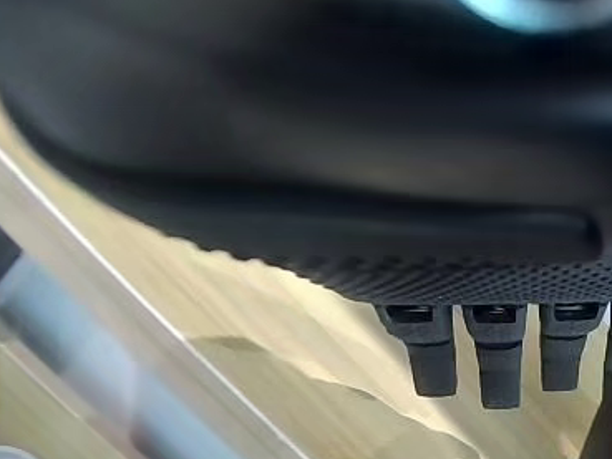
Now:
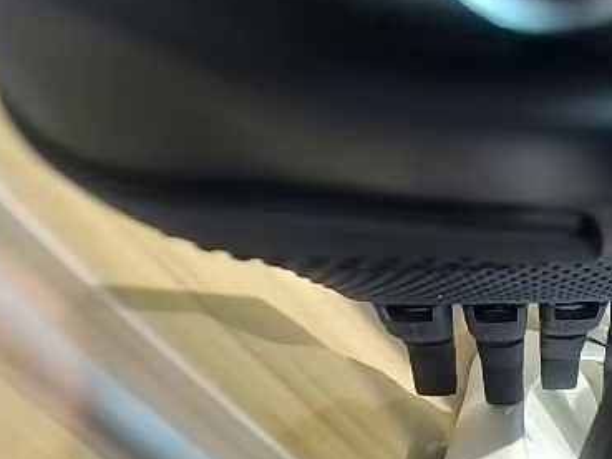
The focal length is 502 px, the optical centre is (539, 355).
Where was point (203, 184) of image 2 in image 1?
on the gripper
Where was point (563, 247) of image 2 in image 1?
on the gripper
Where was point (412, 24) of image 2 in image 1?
on the gripper
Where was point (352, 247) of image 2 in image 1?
on the gripper
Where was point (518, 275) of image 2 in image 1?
on the gripper
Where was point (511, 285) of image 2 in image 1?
on the gripper
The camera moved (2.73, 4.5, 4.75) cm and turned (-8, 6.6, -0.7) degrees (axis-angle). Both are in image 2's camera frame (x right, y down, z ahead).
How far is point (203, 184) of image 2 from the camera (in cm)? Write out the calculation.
In image 1: it moves with the camera, so can't triangulate
Depth ≈ 5.7 cm
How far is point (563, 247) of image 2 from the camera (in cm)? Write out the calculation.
In image 1: it moves with the camera, so can't triangulate
Depth ≈ 6.2 cm
